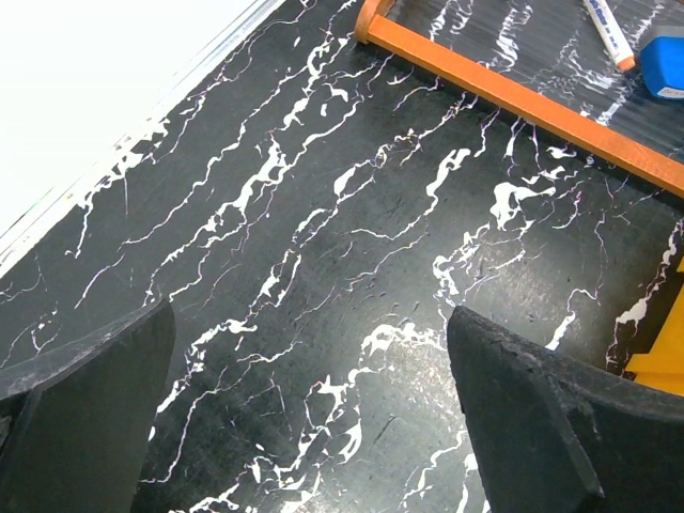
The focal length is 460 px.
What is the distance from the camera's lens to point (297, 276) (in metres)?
0.350

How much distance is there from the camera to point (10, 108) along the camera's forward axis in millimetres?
288

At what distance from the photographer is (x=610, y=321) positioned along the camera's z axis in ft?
1.168

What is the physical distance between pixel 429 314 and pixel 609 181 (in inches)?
7.31

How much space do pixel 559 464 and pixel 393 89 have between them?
355 mm

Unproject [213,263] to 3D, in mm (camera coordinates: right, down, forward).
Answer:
(-99, 5, 349)

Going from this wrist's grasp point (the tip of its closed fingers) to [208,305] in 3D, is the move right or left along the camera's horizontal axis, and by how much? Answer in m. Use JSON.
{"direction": "left", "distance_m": 0.089}

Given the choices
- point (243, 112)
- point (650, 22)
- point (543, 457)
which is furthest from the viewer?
point (650, 22)

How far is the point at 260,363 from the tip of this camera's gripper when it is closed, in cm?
20.0

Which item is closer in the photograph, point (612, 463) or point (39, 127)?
point (612, 463)

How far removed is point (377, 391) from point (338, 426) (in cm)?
3.8

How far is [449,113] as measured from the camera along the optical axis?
38.9 cm

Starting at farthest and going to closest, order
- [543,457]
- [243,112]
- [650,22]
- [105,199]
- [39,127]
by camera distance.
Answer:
[650,22], [243,112], [105,199], [39,127], [543,457]

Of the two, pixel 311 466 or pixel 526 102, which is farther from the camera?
pixel 526 102

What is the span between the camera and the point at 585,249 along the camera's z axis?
36.8cm

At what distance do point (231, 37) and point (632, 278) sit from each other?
14.97 inches

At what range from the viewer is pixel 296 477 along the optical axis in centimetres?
31.7

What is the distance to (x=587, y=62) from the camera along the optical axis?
0.405 meters

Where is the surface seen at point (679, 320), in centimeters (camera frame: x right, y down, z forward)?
(23.8, 4.5, 33.7)

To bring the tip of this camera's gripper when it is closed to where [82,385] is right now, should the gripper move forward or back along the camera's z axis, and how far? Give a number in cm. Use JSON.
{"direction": "back", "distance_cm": 5.9}

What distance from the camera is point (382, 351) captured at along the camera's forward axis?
341 millimetres

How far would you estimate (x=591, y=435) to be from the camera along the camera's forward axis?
7.5 centimetres

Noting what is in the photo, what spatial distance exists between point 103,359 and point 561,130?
37.2cm

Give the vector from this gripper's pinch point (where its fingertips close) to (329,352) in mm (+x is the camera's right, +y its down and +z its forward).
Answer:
(2, 51, 190)

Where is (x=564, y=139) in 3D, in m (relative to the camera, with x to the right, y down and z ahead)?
(0.182, -0.096, 0.388)

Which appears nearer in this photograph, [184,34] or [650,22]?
[184,34]
